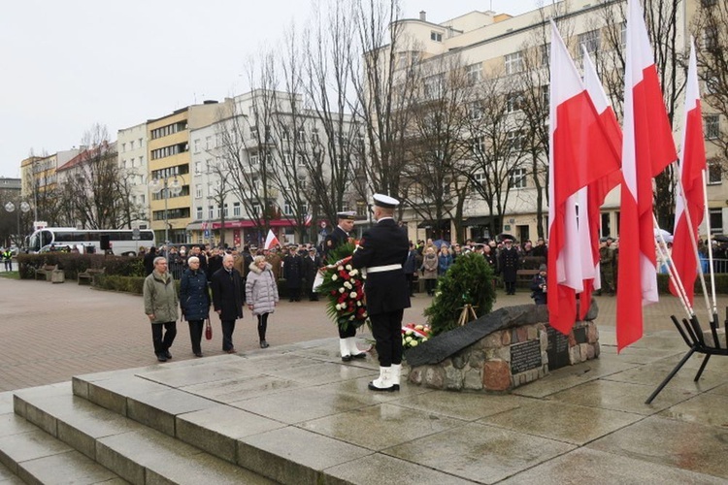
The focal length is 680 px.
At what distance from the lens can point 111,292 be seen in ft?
92.7

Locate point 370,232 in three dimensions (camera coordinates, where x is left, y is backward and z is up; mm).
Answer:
(-65, -6984, 105)

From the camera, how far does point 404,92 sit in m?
29.2

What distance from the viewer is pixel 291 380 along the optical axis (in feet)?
25.2

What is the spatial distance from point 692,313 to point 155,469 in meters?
4.71

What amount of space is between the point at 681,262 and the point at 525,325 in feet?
5.46

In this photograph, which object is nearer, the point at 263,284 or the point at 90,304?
the point at 263,284

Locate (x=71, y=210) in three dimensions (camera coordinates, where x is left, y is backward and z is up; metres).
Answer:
(29.54, -68.50, 3.18)

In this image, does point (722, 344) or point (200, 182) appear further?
point (200, 182)

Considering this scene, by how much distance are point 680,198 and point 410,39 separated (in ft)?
137

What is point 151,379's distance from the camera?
26.4ft

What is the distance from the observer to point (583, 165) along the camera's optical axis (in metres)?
6.18

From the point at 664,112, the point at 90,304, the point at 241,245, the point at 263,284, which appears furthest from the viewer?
the point at 241,245

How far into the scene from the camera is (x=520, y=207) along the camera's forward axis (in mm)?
48125

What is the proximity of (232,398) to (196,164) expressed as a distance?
7469cm

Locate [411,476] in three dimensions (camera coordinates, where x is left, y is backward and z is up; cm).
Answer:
(-30, -438, -151)

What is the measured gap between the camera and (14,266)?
6575cm

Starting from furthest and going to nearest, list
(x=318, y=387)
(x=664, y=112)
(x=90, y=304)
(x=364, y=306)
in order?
(x=90, y=304) → (x=364, y=306) → (x=318, y=387) → (x=664, y=112)

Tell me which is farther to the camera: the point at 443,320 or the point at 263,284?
the point at 263,284

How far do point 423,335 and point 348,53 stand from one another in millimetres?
23502

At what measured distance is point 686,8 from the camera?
38.2m

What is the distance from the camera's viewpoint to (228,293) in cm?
1177

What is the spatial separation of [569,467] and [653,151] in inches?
120
